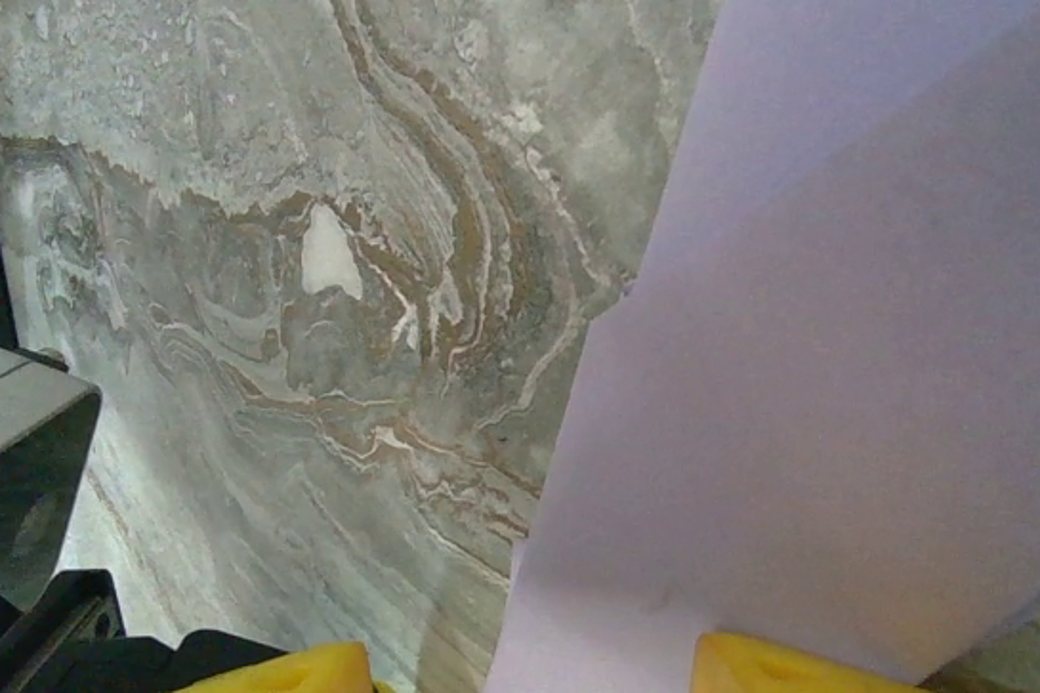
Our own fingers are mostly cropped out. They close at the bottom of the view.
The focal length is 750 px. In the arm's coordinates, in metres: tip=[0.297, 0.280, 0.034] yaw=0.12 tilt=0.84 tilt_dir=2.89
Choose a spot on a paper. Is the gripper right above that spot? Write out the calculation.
Paper: pixel (869, 315)
Where the gripper would land: (613, 632)
Offset right in the image ≈ 0.033 m
Offset up in the image ≈ 0.044 m
Image right, in the arm's axes = (cos(yaw), sin(yaw)) = (cos(0.12), sin(0.12)) = (0.993, 0.120)
Image up, in the arm's axes = (-sin(yaw), cos(yaw)) = (-0.120, 0.993)
Move = offset right * image right + offset up * image up = 0.033 * (0.993, 0.120) + 0.044 * (-0.120, 0.993) = (0.027, 0.048) m
Target = tip + move = (0.297, 0.280) + (0.027, 0.048) = (0.324, 0.328) m
Length of the move = sqrt(0.027^2 + 0.048^2) = 0.055 m
Lined up (within 0.02 m)? 0.055 >= 0.02, so no
